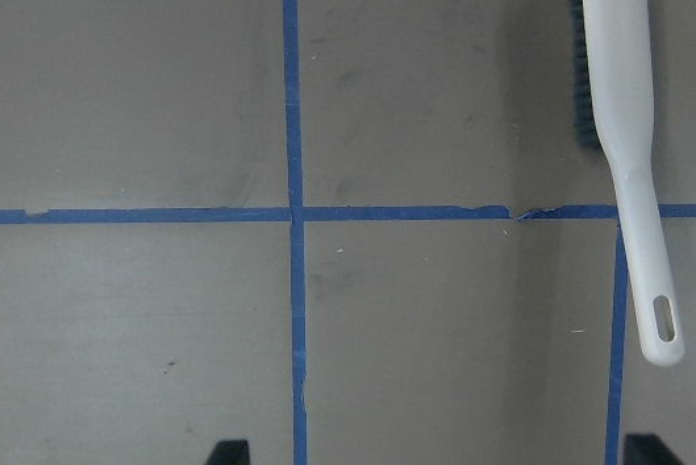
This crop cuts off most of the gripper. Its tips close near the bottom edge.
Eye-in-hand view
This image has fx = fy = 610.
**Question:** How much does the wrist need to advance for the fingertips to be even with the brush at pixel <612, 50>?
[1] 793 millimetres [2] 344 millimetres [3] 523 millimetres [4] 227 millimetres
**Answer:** [4]

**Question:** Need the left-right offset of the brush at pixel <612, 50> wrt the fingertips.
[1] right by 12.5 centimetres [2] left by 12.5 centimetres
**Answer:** [1]

